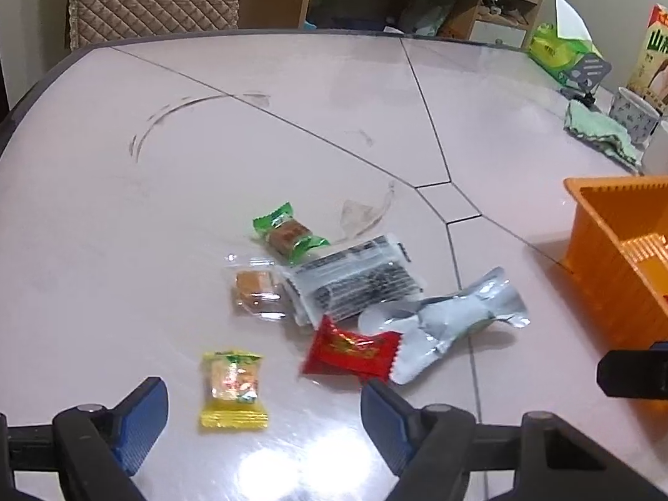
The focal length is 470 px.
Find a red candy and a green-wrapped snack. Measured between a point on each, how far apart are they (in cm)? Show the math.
Red candy: at (338, 350), depth ≈ 23.8 cm
Green-wrapped snack: at (290, 237), depth ≈ 29.5 cm
Difference in the image plane ≈ 6.7 cm
Depth difference = 29.5 - 23.8 = 5.7 cm
Straight-line distance = sqrt(difference in the image plane^2 + depth difference^2) = sqrt(6.7^2 + 5.7^2) = 8.8 cm
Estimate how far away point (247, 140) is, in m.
0.387
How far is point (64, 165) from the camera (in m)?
0.340
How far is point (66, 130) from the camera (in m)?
0.372
